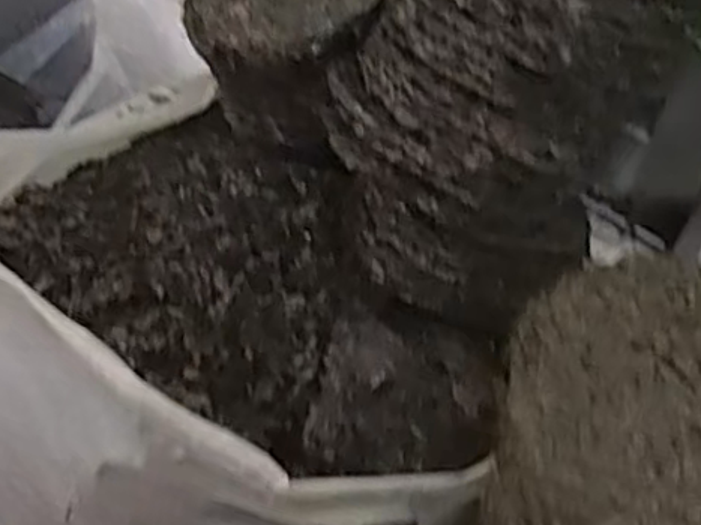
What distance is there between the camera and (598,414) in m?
0.469

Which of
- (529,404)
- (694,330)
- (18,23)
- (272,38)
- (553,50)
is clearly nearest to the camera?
(529,404)

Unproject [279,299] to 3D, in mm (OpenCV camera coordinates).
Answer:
(-53, 27, 678)

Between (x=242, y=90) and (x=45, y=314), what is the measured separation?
0.982 ft

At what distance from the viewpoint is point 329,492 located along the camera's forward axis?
22.64 inches

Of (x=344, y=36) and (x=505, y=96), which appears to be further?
(x=344, y=36)

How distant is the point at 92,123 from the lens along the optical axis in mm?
913

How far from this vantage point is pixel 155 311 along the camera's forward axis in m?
0.670

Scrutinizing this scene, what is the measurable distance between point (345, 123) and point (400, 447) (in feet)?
0.789

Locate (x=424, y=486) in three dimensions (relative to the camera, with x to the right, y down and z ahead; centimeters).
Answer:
(4.8, 14.7, 59.6)

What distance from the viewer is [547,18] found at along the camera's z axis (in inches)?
23.89

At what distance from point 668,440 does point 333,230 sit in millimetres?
344

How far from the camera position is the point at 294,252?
70.3 centimetres

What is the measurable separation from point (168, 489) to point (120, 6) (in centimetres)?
63.1

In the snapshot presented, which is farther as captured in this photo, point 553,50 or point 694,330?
point 553,50

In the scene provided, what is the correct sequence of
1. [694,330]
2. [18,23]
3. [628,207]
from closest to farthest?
[694,330], [628,207], [18,23]

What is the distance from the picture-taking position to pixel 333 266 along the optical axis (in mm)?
720

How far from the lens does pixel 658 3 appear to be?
59.8 cm

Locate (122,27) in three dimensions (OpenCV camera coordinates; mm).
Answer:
(-255, -262, 1002)

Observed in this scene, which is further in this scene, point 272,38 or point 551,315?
point 272,38

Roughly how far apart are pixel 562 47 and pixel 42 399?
0.433 meters

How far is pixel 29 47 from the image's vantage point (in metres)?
1.077

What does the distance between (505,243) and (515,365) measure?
0.675 feet
